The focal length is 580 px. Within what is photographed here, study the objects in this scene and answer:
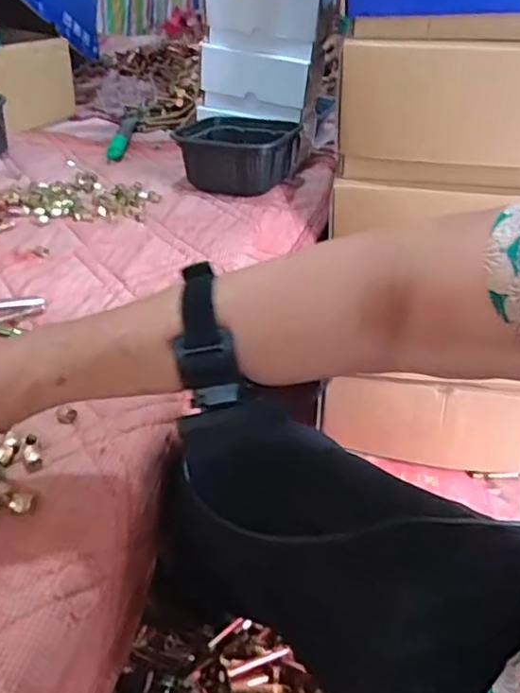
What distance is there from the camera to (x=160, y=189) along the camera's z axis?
834 millimetres

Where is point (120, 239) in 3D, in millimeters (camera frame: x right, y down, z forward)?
(-171, -133, 716)

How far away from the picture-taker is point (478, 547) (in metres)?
0.42

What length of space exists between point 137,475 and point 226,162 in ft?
1.55

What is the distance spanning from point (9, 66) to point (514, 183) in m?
0.84

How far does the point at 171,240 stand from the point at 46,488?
375 millimetres

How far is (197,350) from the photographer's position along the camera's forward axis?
0.34 meters

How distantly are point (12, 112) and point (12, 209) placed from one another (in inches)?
15.09

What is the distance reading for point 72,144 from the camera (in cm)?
100.9

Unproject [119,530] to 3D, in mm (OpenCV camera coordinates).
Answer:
(-97, 126, 425)

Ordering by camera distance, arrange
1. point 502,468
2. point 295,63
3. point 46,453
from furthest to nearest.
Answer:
point 502,468 > point 295,63 > point 46,453

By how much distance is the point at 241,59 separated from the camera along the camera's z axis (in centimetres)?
84.6

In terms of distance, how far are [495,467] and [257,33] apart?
81.6 centimetres

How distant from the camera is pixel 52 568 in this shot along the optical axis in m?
0.38

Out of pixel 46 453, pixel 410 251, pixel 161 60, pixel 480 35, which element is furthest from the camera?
pixel 161 60

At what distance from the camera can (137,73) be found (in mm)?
1484

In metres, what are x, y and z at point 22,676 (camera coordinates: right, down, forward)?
(-0.127, 0.175, 0.339)

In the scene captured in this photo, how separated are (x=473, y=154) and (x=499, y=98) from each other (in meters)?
0.07

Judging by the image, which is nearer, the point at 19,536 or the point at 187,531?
the point at 19,536

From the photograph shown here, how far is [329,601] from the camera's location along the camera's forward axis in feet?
1.45

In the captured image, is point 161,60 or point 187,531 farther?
point 161,60

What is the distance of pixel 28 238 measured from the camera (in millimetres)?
719

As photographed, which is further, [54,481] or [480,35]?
[480,35]
